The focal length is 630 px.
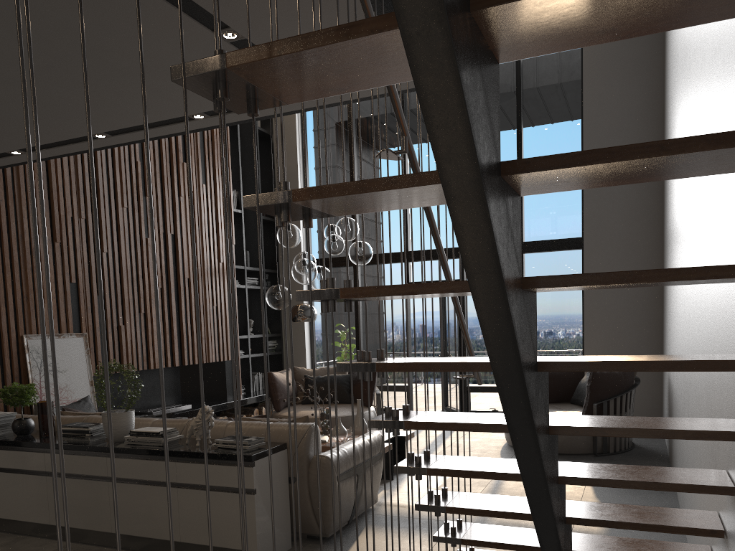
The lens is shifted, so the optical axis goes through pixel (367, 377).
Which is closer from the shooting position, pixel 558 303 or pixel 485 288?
pixel 485 288

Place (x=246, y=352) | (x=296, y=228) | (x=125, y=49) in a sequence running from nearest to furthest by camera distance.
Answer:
1. (x=125, y=49)
2. (x=296, y=228)
3. (x=246, y=352)

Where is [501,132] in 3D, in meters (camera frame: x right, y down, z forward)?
(1.90, -3.49, 8.92)

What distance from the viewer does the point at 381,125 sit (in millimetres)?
9613

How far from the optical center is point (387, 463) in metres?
5.75

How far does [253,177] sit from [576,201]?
4.80 m

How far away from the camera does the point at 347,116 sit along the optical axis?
31.8 ft

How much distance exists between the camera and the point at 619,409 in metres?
6.56

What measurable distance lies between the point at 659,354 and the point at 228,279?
7.87 metres

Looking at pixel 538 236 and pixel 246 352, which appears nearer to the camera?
pixel 538 236

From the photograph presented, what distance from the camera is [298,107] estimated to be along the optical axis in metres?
3.45

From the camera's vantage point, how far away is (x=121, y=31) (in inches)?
98.6

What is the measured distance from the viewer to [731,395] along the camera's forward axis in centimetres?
215

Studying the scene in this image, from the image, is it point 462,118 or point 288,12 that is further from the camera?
point 288,12

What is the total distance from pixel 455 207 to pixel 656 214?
7.86 m

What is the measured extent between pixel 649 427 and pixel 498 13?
1301 millimetres

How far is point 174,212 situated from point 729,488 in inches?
278

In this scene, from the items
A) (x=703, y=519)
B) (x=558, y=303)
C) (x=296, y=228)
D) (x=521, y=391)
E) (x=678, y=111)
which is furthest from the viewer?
(x=558, y=303)

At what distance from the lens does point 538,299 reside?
8936mm

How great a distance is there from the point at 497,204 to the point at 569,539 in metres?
1.79

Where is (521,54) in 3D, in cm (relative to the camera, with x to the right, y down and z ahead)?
(30, -63, 122)

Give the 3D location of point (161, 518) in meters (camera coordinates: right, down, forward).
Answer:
(-1.32, 0.90, 4.02)

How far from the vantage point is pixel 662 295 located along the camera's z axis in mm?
8071
